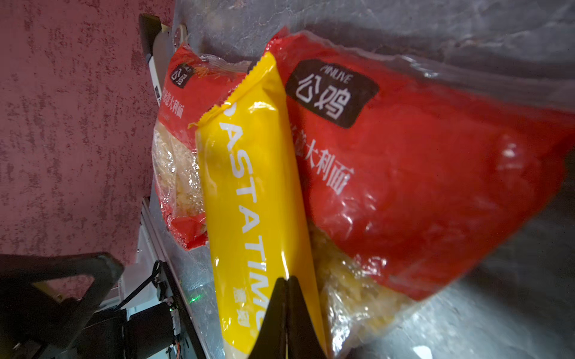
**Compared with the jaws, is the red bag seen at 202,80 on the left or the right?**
Left.

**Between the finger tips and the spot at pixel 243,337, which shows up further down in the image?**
The spot at pixel 243,337.

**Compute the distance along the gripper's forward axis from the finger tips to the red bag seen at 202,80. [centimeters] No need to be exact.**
16 cm.

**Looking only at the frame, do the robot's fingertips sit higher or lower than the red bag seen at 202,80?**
Lower.

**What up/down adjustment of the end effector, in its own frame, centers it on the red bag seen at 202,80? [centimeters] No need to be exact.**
Up 8 cm.

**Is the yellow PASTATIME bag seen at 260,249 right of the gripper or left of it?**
Left.

